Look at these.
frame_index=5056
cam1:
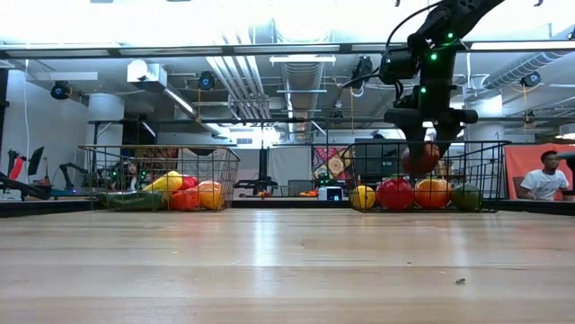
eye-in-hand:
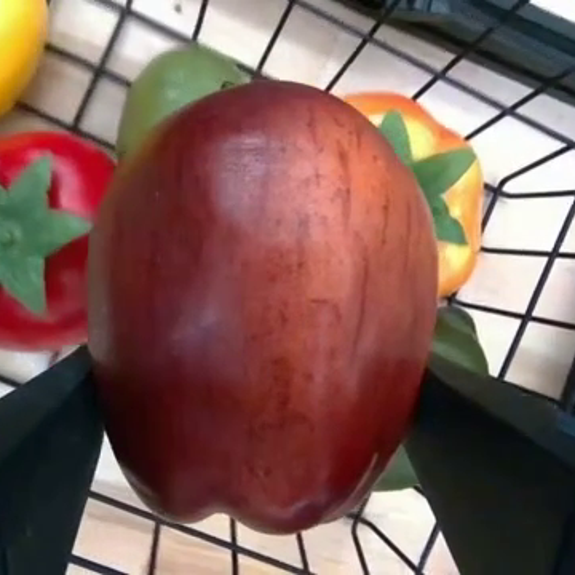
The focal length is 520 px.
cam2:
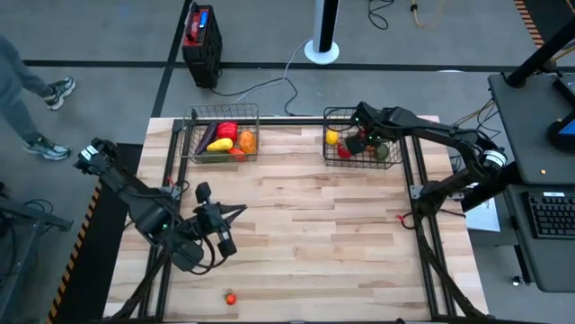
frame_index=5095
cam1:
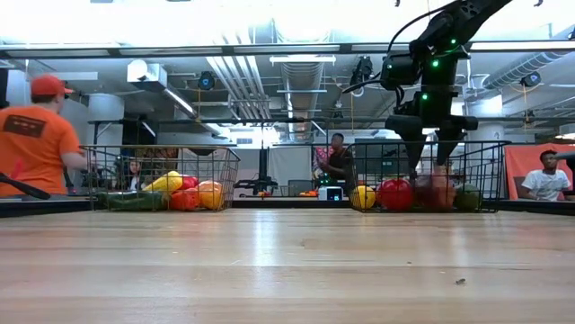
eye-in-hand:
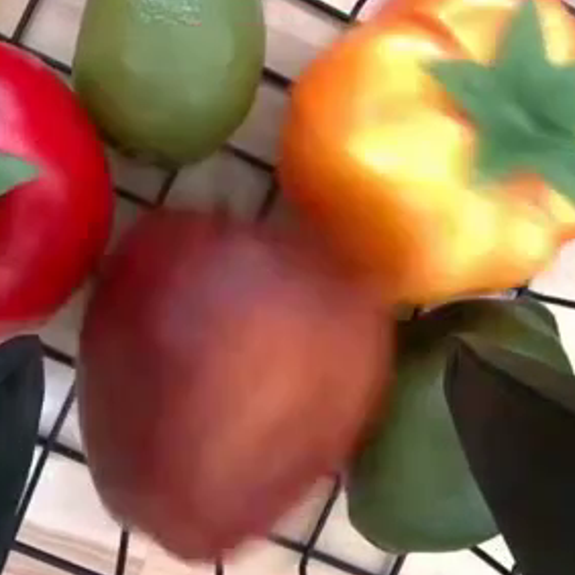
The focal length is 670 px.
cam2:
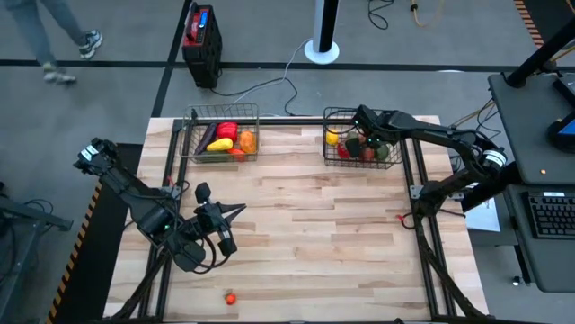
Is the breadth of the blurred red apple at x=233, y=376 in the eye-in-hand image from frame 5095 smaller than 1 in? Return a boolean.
False
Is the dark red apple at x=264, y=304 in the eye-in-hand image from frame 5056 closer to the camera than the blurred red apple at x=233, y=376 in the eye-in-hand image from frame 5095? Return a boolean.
True
